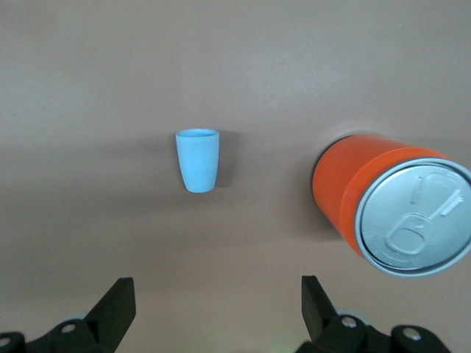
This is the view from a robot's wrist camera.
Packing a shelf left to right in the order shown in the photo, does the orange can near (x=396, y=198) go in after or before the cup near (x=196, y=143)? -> After.
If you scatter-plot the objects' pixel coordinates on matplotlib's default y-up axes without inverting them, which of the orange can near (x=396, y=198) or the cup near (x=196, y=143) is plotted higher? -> The orange can.
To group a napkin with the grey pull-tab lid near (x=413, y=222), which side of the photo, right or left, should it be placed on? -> Right.
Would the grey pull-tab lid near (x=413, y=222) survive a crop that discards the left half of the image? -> Yes.
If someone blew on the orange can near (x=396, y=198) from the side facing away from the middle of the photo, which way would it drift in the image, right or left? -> Left.
